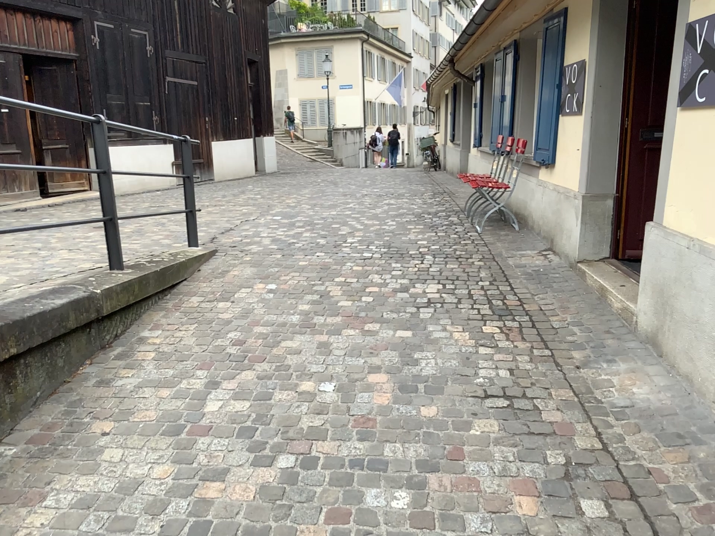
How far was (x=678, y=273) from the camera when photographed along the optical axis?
2744 millimetres

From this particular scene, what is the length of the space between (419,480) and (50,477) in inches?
54.9

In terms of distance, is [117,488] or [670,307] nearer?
[117,488]

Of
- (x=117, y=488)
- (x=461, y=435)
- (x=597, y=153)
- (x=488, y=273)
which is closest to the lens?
(x=117, y=488)

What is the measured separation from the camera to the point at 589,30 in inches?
164

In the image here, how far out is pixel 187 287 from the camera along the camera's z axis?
4.40 m

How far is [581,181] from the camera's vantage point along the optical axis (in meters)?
4.32

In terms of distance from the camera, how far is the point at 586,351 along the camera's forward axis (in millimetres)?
3172

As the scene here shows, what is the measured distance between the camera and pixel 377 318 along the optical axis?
3777 millimetres

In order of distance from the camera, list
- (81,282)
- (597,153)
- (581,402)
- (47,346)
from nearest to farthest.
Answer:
(581,402) → (47,346) → (81,282) → (597,153)

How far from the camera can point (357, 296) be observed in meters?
4.21

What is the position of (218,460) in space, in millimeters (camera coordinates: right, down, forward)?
(-528, 760, 2346)

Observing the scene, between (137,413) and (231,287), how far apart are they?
177 cm

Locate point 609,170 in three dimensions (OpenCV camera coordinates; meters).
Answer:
(1.88, -0.71, 4.33)

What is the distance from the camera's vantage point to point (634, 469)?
7.29 ft

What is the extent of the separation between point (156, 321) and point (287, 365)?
1125 mm

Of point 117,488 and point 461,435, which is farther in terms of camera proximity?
point 461,435

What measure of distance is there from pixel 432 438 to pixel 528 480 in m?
0.43

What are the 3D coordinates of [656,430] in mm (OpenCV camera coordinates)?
(1254, 665, 2445)

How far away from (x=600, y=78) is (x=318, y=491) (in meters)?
3.46

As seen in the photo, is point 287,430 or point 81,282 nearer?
point 287,430

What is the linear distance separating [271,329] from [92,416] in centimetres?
119

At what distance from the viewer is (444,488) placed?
215 cm
